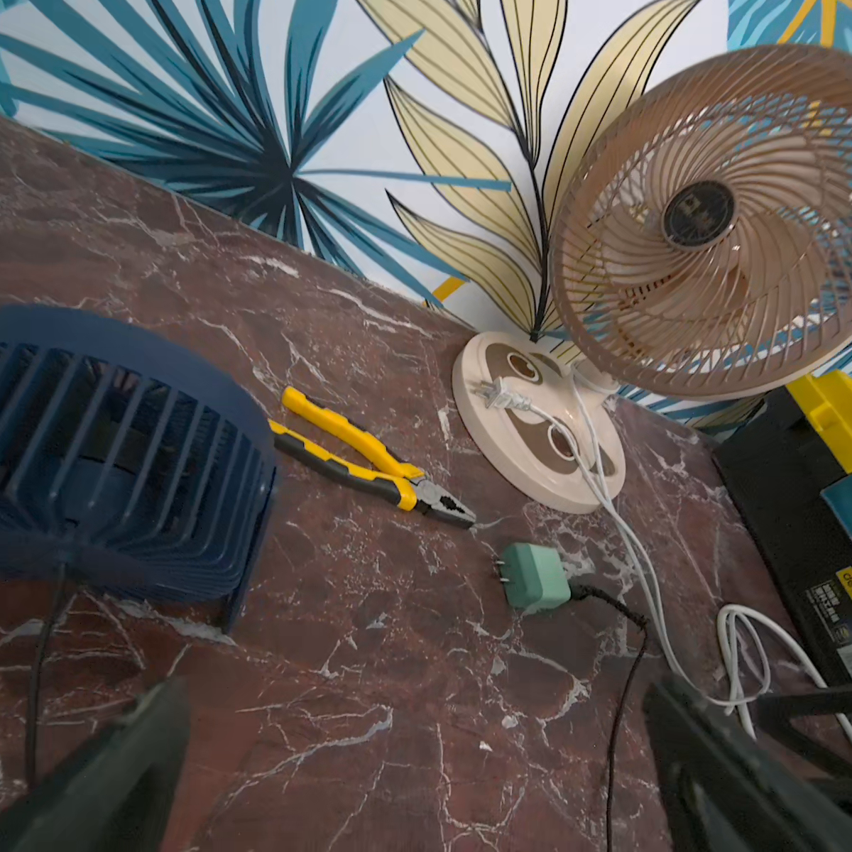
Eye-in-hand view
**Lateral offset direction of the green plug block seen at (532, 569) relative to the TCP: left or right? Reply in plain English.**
For alignment with the green plug block seen at (532, 569), the direction of travel is right.

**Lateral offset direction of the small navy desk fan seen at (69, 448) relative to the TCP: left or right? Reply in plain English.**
For alignment with the small navy desk fan seen at (69, 448), the direction of travel is left.

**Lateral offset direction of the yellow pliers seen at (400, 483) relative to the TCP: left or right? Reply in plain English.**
For alignment with the yellow pliers seen at (400, 483), the direction of travel is left.

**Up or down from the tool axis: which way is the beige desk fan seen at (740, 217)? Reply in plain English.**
In the gripper frame, pointing straight at the beige desk fan seen at (740, 217) requires the gripper to move up.

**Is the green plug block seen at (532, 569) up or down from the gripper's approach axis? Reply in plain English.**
To aim directly at the green plug block seen at (532, 569), the end effector must shift, in its own frame, down.

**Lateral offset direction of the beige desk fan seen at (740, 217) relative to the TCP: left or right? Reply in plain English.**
For alignment with the beige desk fan seen at (740, 217), the direction of travel is right.

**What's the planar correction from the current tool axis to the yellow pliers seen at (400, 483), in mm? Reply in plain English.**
In the tool frame, pointing the fingers straight at the yellow pliers seen at (400, 483) calls for a shift of 11 mm left and 112 mm down.

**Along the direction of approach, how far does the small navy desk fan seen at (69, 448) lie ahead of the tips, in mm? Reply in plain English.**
The forward distance from the fingertips along the approach axis to the small navy desk fan seen at (69, 448) is 69 mm.

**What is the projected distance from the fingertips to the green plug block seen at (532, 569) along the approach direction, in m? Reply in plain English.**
The remaining forward travel before the fingers are even with the green plug block seen at (532, 569) is 0.213 m.

